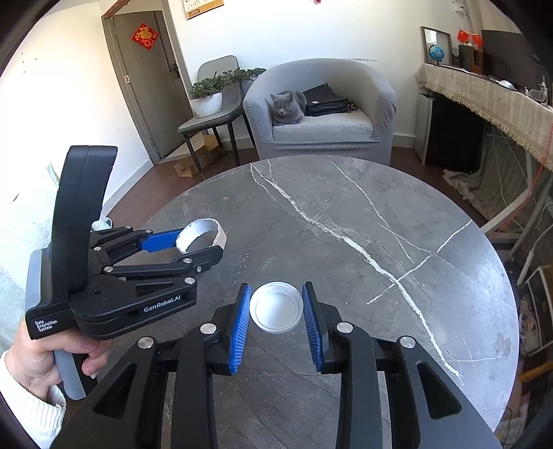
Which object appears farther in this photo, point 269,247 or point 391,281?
point 269,247

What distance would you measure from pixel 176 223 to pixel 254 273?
15.1 centimetres

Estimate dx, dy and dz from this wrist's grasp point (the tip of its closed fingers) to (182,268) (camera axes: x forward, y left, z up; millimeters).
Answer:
(11, 68, 11)

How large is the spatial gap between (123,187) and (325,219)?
7.379 ft

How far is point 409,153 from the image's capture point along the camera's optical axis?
126.5 centimetres

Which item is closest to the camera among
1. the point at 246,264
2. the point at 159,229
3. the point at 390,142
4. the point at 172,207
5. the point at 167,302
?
the point at 167,302

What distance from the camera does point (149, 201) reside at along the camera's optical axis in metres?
1.476

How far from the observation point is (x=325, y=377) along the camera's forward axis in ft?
0.387

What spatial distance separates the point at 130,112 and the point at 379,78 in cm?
227.5

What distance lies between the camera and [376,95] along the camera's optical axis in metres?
0.701

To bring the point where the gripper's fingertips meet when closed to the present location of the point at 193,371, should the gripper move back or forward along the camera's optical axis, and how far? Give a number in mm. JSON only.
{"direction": "back", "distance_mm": 75}

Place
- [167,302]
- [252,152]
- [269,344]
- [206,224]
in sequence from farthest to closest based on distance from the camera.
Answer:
1. [252,152]
2. [206,224]
3. [269,344]
4. [167,302]

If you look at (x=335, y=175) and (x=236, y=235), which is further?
(x=335, y=175)

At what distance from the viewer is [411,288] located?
148mm

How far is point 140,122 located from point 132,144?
0.859ft

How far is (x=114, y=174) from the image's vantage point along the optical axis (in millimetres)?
1607

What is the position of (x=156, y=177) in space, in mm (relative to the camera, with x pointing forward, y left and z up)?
(1782, 1161, 537)

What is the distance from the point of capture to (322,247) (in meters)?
0.198

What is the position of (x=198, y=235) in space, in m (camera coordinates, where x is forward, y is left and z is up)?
(0.226, 0.086, -0.003)

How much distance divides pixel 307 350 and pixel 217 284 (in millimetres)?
101

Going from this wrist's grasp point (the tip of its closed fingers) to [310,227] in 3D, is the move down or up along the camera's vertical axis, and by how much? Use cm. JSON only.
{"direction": "up", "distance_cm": 4.2}

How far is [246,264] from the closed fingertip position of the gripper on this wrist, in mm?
77

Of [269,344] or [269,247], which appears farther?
[269,247]

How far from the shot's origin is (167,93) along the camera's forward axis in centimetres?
192.1

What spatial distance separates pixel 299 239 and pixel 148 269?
141mm

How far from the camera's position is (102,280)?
0.093 metres

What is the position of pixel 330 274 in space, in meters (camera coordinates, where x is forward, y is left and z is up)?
(0.176, -0.047, -0.035)
